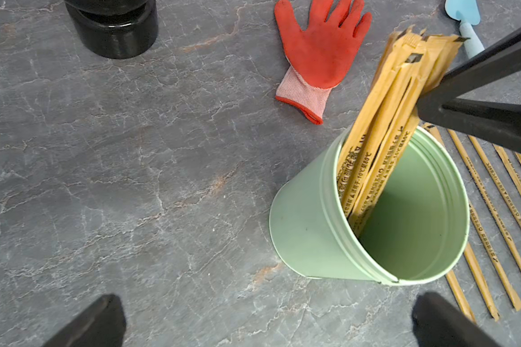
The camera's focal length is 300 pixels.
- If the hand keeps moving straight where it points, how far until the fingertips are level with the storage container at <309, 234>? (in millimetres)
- Around 113 millimetres.
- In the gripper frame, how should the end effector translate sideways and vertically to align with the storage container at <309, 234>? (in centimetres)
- Right by 3.5 centimetres, down by 7.6 centimetres.
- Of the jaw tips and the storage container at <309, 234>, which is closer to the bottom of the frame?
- The jaw tips.
